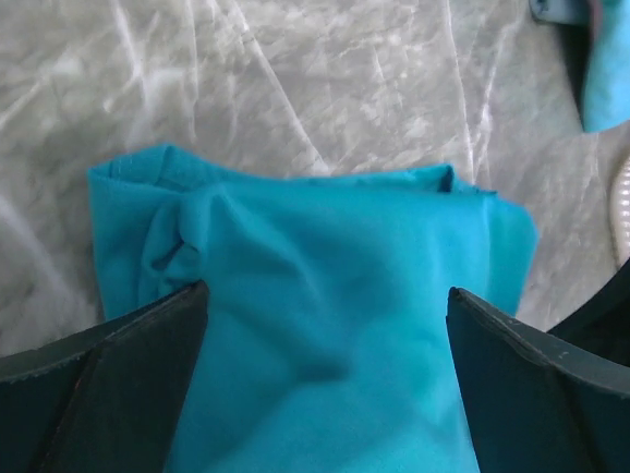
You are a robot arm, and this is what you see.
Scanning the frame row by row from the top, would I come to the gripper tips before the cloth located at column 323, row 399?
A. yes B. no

A

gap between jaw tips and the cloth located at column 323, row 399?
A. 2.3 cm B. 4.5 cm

B

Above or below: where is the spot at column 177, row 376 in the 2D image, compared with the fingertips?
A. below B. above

A

